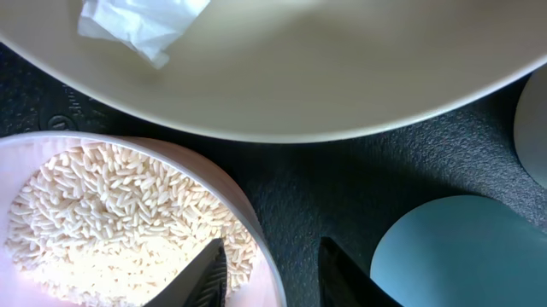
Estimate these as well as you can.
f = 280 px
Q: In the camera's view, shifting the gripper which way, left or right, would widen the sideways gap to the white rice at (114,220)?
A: right
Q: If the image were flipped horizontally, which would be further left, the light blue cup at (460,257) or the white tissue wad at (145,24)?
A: the light blue cup
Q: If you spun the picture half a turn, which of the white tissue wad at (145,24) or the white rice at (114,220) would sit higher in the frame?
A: the white rice
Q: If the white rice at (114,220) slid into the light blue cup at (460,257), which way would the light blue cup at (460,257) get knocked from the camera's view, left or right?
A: right
